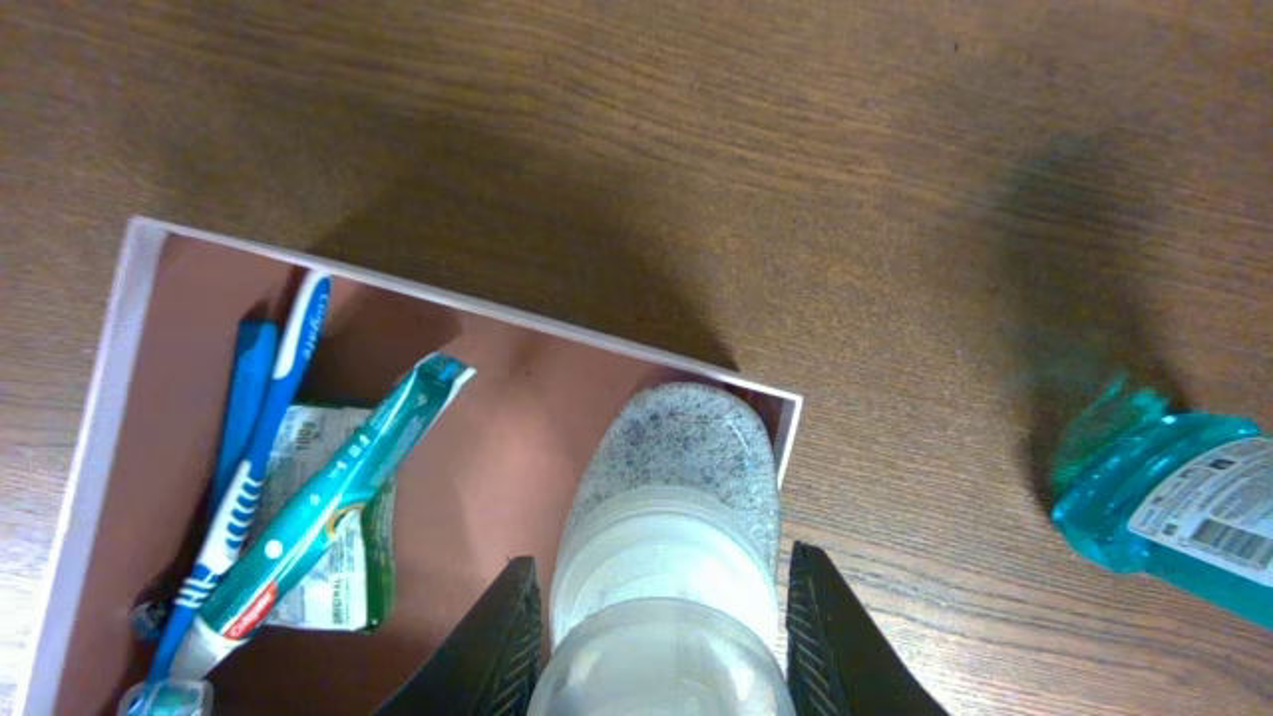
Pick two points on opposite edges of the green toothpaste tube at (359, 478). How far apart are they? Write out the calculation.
Physical size ≈ 14.2 cm
Opposite edges: (174, 677), (465, 366)
Size in pixels = √((465 - 174)² + (677 - 366)²) = 426 px
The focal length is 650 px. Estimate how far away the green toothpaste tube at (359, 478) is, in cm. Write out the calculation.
Depth = focal length · physical size / size in pixels = 650 · 14.2 / 426 = 21.7 cm
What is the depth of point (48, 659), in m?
0.184
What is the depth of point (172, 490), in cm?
21.7
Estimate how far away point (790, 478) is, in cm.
27.6
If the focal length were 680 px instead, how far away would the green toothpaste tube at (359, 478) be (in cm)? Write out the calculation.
Depth = focal length · physical size / size in pixels = 680 · 14.2 / 426 = 22.7 cm
